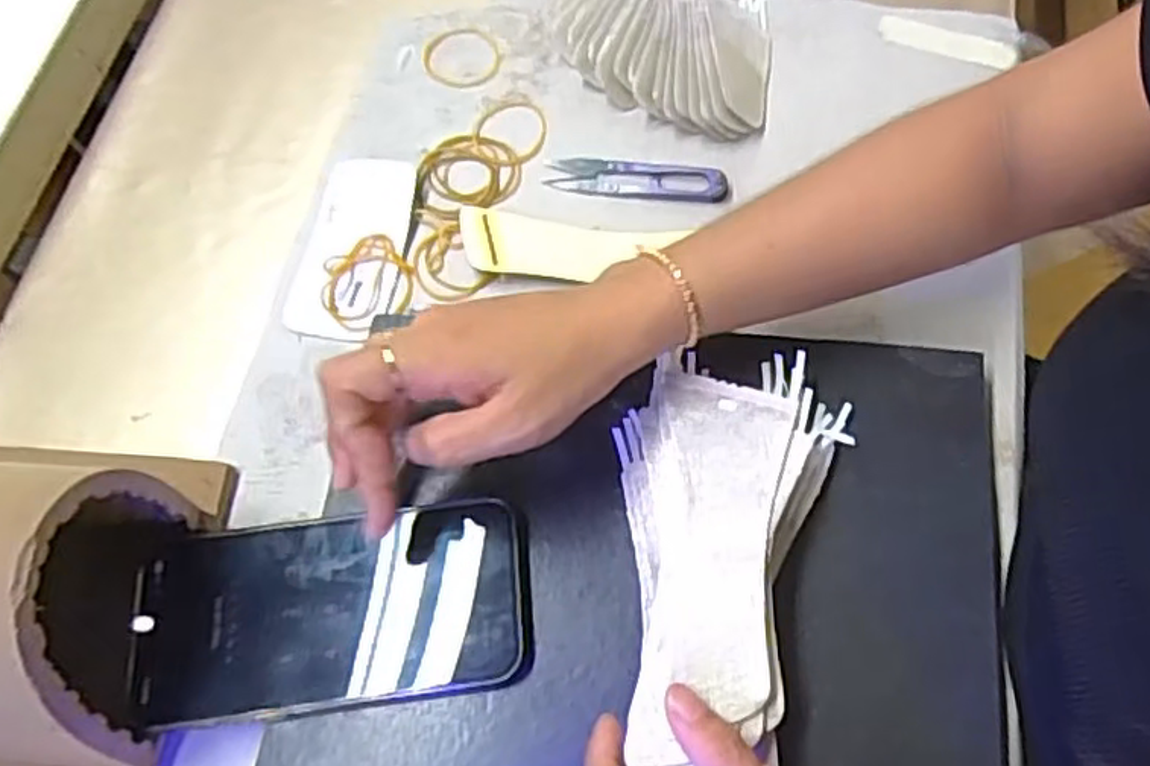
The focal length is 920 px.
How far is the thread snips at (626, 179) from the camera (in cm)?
51.8
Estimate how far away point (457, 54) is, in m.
0.555
